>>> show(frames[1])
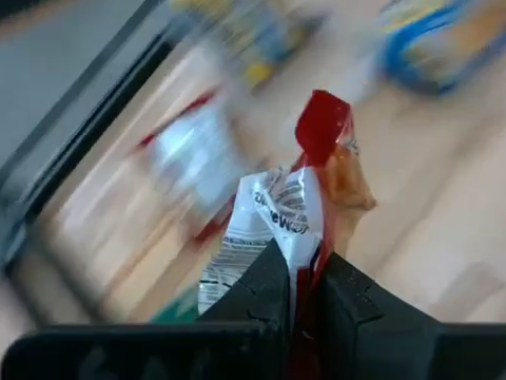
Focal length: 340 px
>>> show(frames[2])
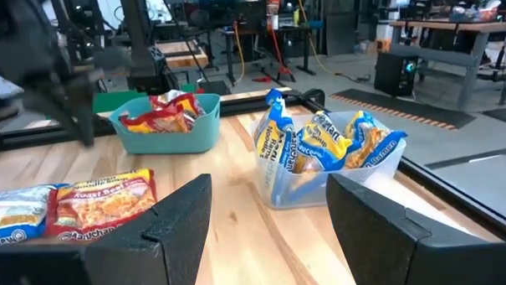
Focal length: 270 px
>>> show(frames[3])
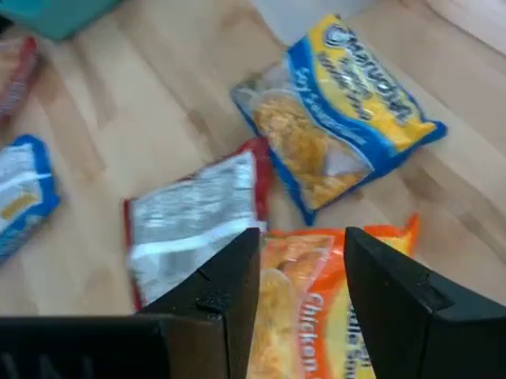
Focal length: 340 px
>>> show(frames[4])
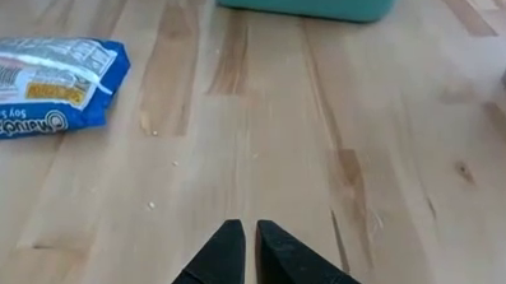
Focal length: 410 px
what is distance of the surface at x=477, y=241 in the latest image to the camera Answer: 22.0 centimeters
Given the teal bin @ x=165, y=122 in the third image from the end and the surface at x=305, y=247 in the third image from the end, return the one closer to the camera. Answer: the surface at x=305, y=247 in the third image from the end
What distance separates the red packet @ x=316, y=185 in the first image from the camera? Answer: 9.1 centimeters
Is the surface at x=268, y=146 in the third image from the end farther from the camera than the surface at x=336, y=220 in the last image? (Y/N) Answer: Y
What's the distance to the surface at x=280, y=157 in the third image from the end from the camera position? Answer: 35.2 centimeters
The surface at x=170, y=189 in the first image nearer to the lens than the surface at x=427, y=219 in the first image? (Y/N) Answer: N
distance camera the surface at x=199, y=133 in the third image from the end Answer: 49.8 centimeters
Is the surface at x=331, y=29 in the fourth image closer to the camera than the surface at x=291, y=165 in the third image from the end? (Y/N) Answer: N
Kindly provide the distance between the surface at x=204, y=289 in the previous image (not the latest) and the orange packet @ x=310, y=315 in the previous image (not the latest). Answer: 15.3 centimeters
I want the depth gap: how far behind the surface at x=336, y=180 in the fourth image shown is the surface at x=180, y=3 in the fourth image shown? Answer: 20.0 centimeters
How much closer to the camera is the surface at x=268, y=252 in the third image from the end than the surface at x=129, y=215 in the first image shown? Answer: 8.6 centimeters
